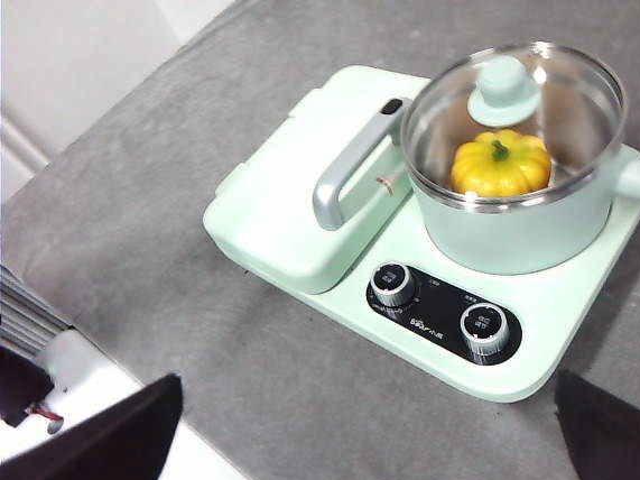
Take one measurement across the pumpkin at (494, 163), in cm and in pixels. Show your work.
Actual size ≈ 7.6 cm
Edge pixels: (453, 163), (550, 163)
Size in the image = 550 - 453 = 97 px
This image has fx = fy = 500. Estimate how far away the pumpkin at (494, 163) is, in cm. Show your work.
Distance from the camera = focal length × actual size / size in the image = 500 × 7.6 / 97 = 39.2 cm
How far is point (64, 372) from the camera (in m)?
0.555
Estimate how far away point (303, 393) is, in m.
0.455
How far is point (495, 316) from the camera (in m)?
0.364
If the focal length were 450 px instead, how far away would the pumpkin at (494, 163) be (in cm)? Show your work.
Distance from the camera = focal length × actual size / size in the image = 450 × 7.6 / 97 = 35.3 cm
